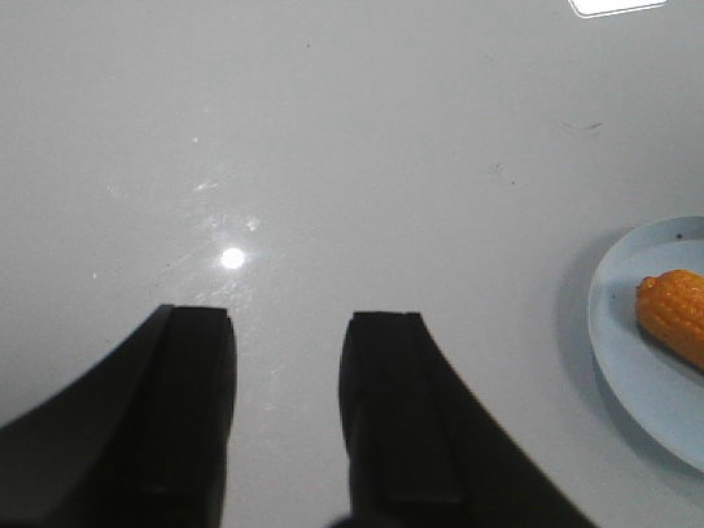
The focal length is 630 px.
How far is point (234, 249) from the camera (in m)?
0.491
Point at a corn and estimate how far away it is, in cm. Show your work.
Pixel: (672, 297)
Opposite edges: (670, 271), (670, 349)
Size in the image = 349 − 271 = 78 px
True size ≈ 5.0 cm
Depth = focal length × true size / size in the image = 630 × 5.0 / 78 = 40.4 cm
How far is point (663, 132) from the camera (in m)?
0.521
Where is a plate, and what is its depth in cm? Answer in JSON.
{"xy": [660, 391], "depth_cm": 41.0}
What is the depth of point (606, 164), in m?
0.508
